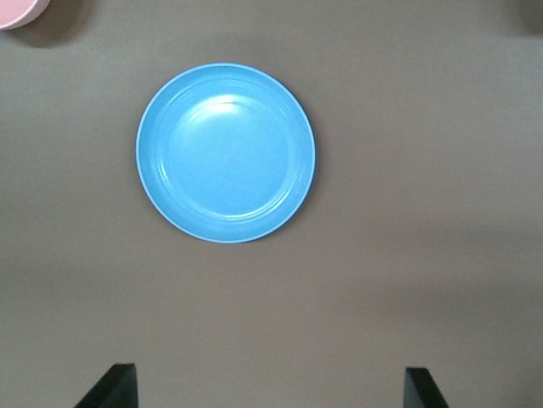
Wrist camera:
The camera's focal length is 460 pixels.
### does the gripper need to shift right to line up with the blue plate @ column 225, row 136
True or false?
false

### From the wrist camera's point of view, how high or low is the blue plate relative to the gripper's aim in m? Reply in plain English.
Approximately 0.104 m up.

### Does the TCP fall short of the blue plate after 0.5 m along its heading? True or false?
false

